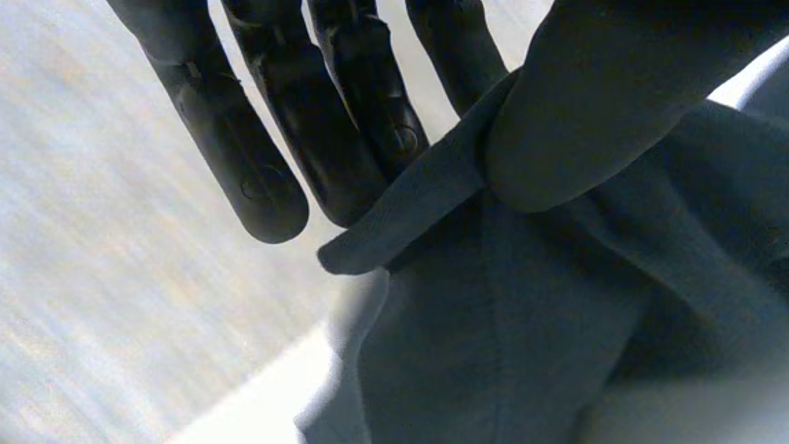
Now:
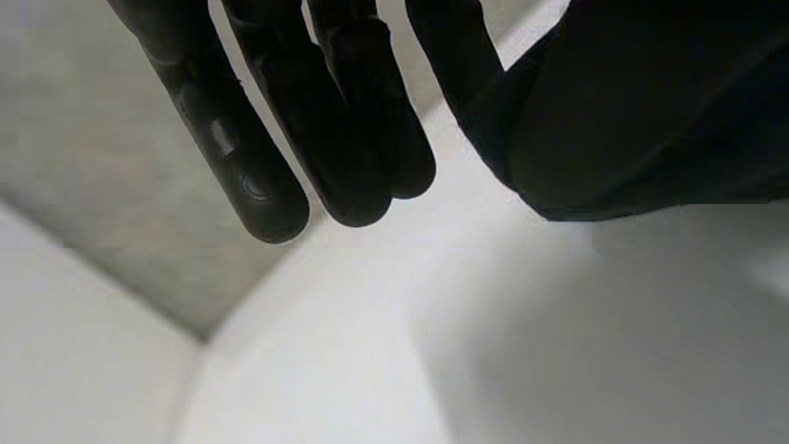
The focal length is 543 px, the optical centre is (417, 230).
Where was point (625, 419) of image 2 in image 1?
out of view
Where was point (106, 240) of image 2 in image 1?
[0, 420]
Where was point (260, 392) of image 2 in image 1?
out of view
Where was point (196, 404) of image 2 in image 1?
out of view
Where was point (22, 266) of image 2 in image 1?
out of view
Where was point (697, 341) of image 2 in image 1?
out of view
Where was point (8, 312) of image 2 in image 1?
out of view
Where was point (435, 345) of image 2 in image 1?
out of view
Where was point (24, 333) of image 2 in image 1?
out of view
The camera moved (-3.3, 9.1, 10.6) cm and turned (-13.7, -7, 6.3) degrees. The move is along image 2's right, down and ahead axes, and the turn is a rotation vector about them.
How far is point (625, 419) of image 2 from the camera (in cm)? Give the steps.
Same point in image 1: out of view, so can't triangulate
Depth by eye: about 15.9 cm
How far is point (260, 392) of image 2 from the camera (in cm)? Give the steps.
Same point in image 1: out of view, so can't triangulate
Depth by eye: about 38.8 cm
